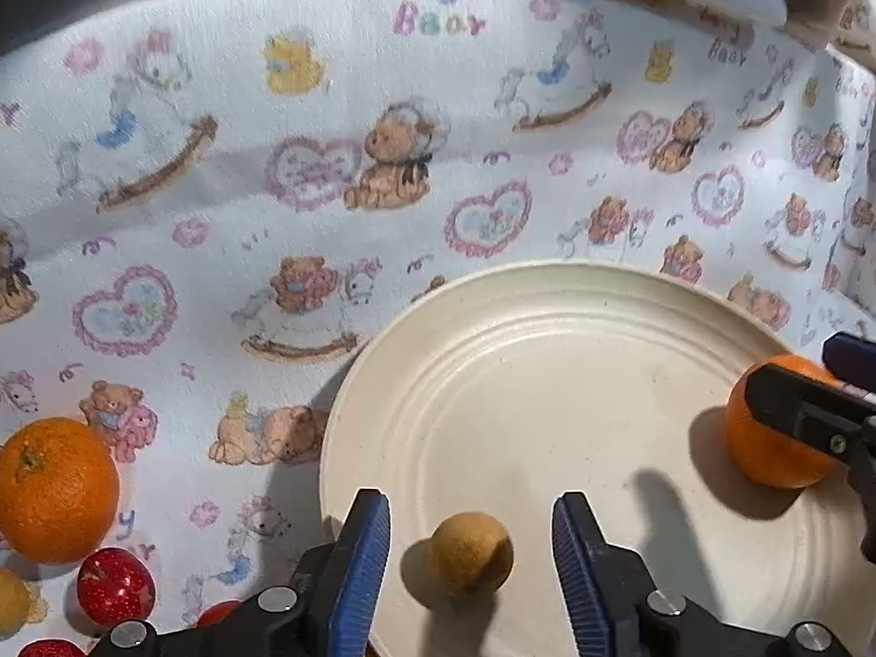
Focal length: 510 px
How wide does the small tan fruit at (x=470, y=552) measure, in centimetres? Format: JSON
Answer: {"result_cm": 2.2}
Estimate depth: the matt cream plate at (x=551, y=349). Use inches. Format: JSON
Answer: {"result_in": 7.9}
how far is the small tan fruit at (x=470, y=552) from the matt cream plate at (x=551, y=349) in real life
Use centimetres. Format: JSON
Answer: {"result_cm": 9.8}
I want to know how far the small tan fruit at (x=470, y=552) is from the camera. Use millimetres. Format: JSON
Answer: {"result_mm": 128}
